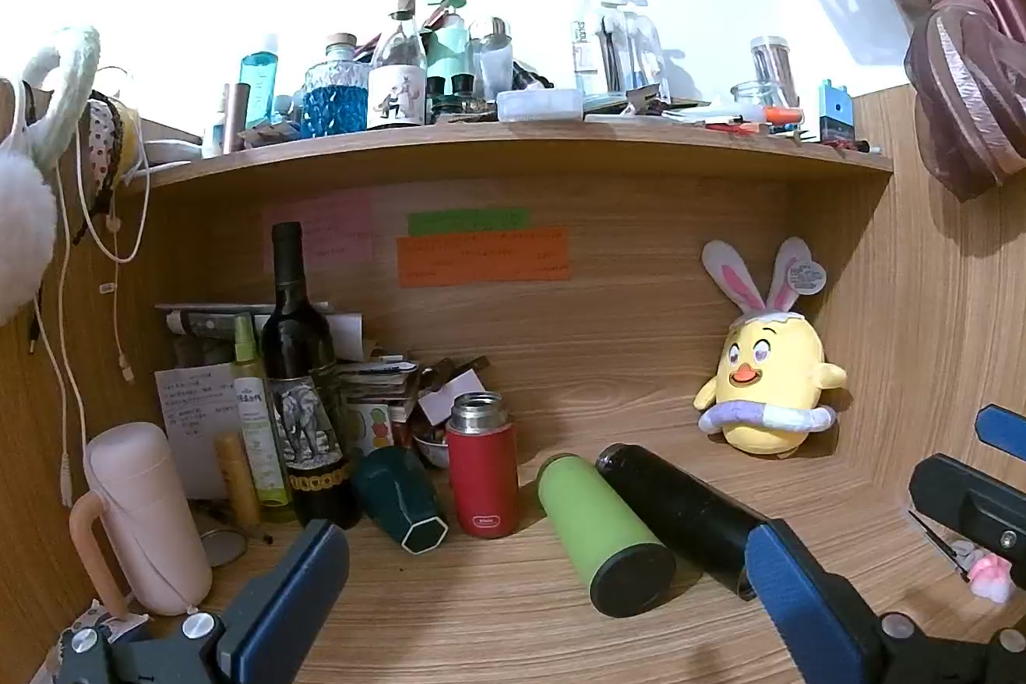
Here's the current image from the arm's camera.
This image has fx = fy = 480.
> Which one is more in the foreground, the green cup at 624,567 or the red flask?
The green cup.
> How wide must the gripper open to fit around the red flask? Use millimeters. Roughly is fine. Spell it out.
Fifty-nine millimetres.
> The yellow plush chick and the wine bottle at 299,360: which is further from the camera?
The yellow plush chick.
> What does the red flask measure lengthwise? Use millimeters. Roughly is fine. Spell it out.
One hundred thirty-four millimetres.
